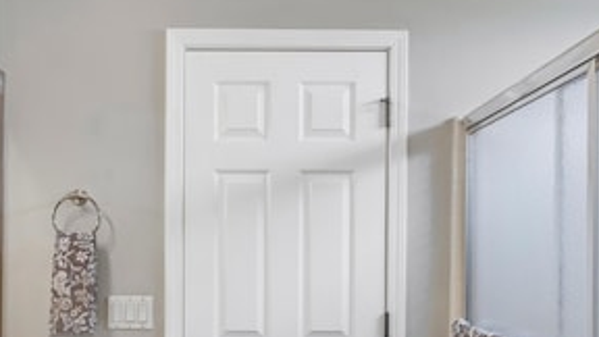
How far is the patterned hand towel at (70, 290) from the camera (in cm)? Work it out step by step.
Opposite edges: (74, 232), (74, 335)
Real size ≈ 35.8 cm
Apparent size = 335 - 232 = 103 px
Focal length ≈ 600 px
Distance from the camera = focal length · real size / apparent size = 600 · 35.8 / 103 = 208.5 cm
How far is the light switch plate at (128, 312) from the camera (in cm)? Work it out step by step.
Opposite edges: (107, 312), (154, 312)
Real size ≈ 17.0 cm
Apparent size = 154 - 107 = 47 px
Distance from the camera = focal length · real size / apparent size = 600 · 17.0 / 47 = 217.0 cm
